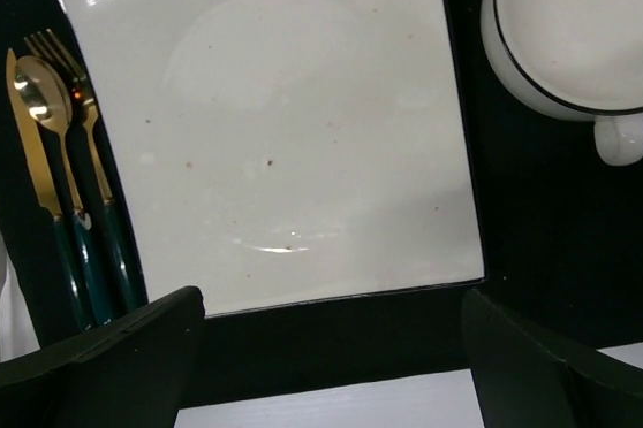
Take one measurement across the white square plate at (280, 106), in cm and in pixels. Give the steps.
Real size ≈ 21.0 cm
Edges: (113, 149), (457, 102)
Size in the image = sqrt((457 - 113)^2 + (149 - 102)^2) = 347 px
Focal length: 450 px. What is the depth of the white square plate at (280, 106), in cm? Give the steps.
Distance = focal length * real size / size in the image = 450 * 21.0 / 347 = 27.2 cm
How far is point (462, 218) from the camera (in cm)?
24.7
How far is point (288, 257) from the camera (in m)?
0.276
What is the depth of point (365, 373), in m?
0.286
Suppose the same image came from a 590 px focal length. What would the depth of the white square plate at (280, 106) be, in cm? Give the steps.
Distance = focal length * real size / size in the image = 590 * 21.0 / 347 = 35.7 cm
